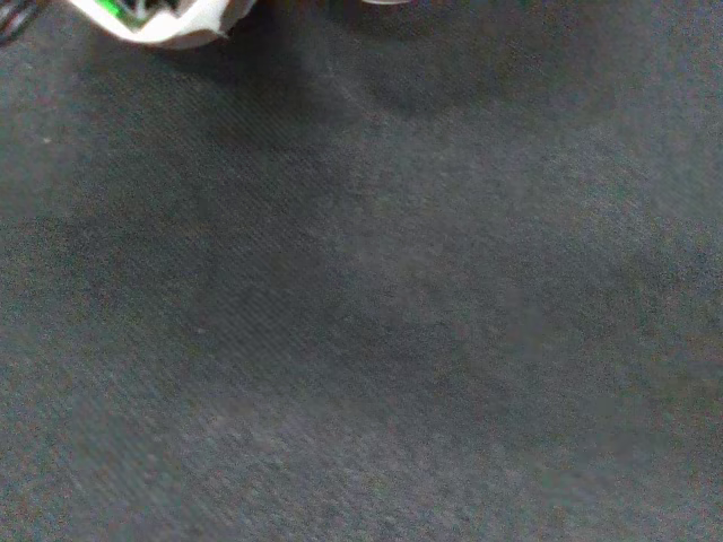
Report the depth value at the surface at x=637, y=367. 94 mm
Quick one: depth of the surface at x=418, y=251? 100 mm
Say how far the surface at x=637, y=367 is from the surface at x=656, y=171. 35 mm
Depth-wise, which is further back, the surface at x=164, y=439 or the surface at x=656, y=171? the surface at x=656, y=171
